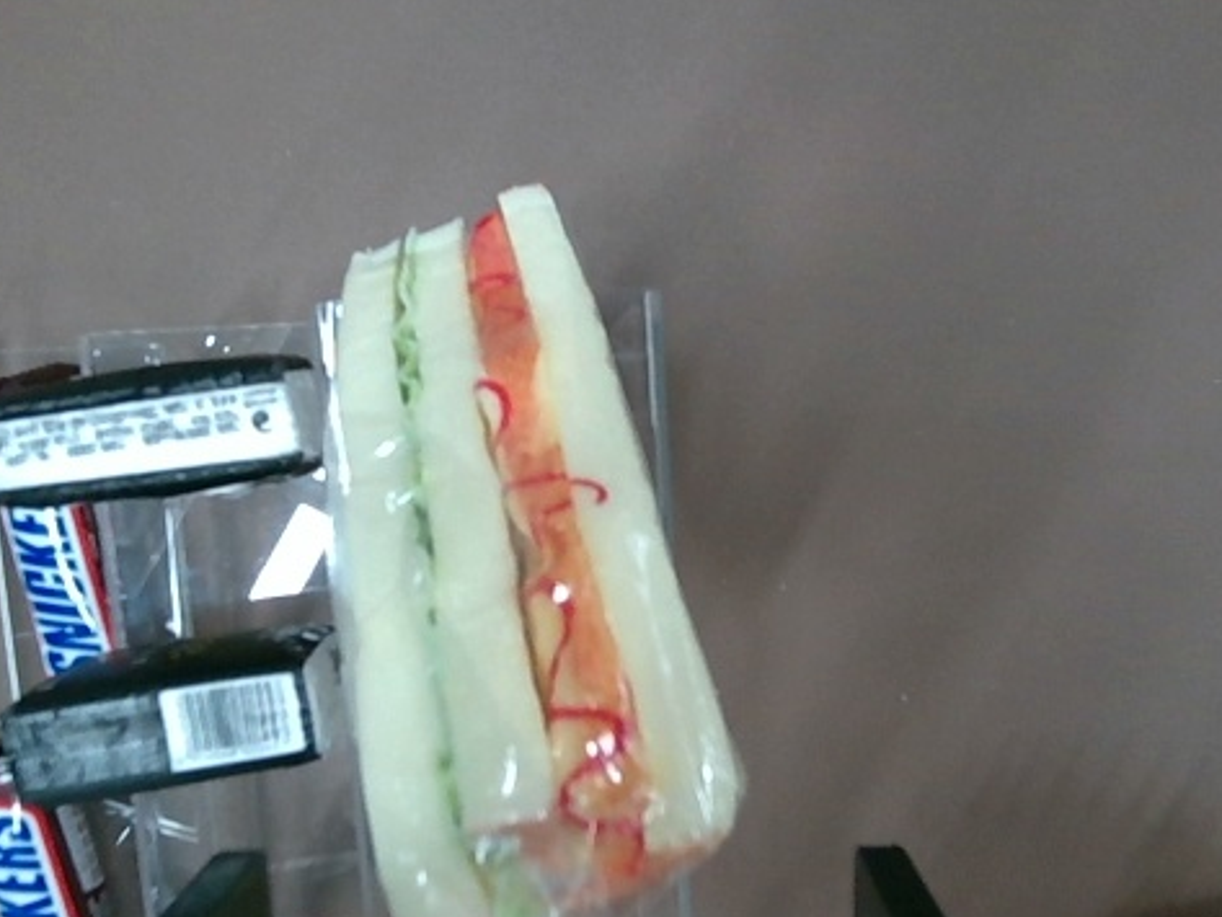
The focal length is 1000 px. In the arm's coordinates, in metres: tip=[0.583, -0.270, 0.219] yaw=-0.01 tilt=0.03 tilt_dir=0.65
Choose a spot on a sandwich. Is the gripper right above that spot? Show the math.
Sandwich: at (546, 747)
Going straight down, the gripper lands at: (572, 850)
Gap right in the image ≈ -0.003 m
Gap up in the image ≈ 0.018 m
Image right, in the arm's axes = (cos(yaw), sin(yaw)) = (cos(-0.01), sin(-0.01)) = (1.000, -0.010)
Image up, in the arm's axes = (-sin(yaw), cos(yaw)) = (0.010, 1.000)
Move = gap right * image right + gap up * image up = -0.003 * (1.000, -0.010) + 0.018 * (0.010, 1.000) = (-0.003, 0.018) m
Goal = tip + move = (0.583, -0.270) + (-0.003, 0.018) = (0.580, -0.252) m
Length of the move = sqrt((-0.003)^2 + 0.018^2) = 0.018 m
Lined up (within 0.02 m)? 0.018 < 0.02, so yes
